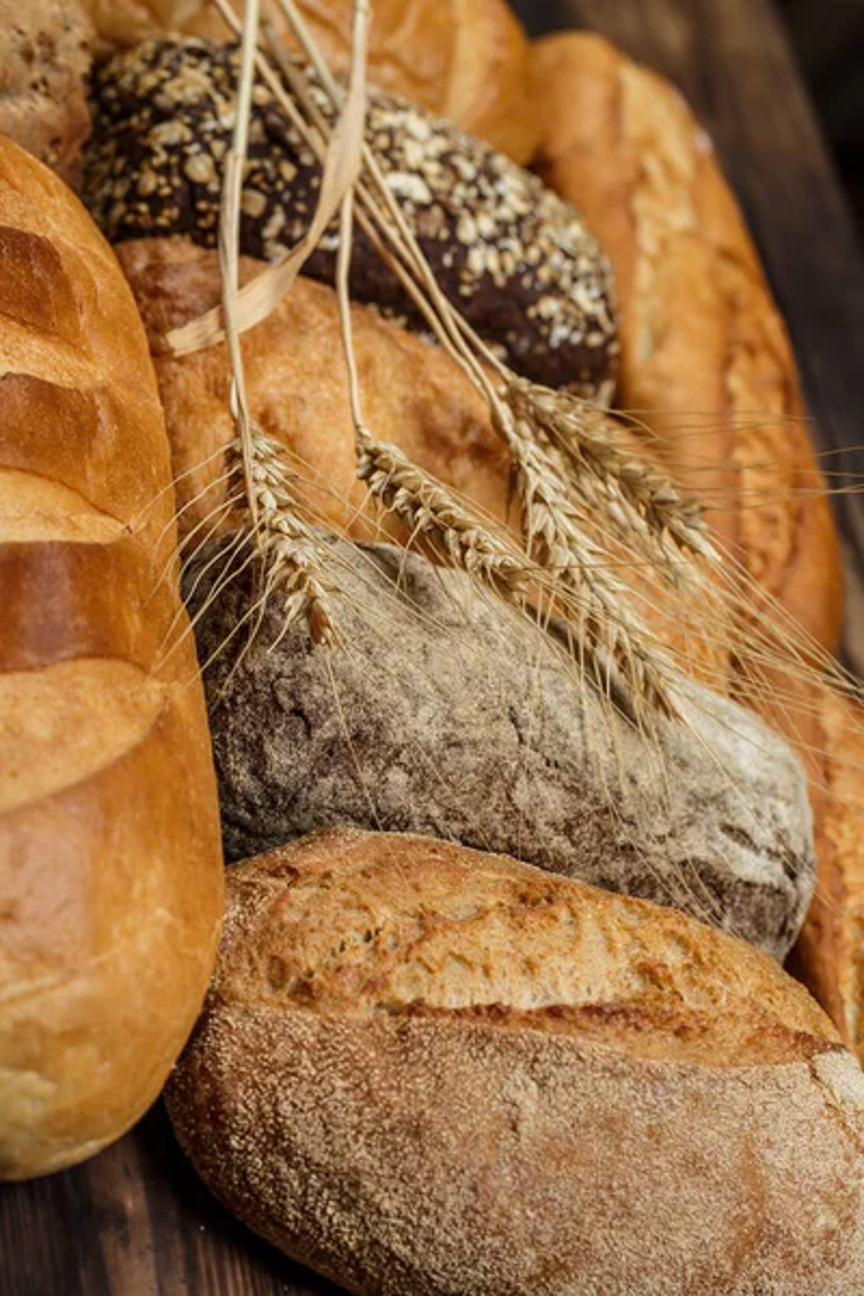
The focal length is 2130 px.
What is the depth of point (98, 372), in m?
0.625
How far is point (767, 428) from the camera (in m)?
0.828
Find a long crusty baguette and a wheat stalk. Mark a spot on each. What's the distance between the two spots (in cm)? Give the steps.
Long crusty baguette: at (694, 314), depth: about 84.5 cm
Wheat stalk: at (586, 575), depth: about 62.5 cm
Gap across the image: about 12.6 cm
Depth gap = 84.5 - 62.5 = 22.0 cm
Distance = sqrt(gap across the image^2 + depth gap^2) = sqrt(12.6^2 + 22.0^2) = 25.4 cm
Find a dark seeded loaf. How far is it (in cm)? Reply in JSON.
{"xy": [424, 173], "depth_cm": 75.0}
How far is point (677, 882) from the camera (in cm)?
65.1
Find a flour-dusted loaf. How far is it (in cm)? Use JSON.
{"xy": [491, 748], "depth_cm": 62.7}
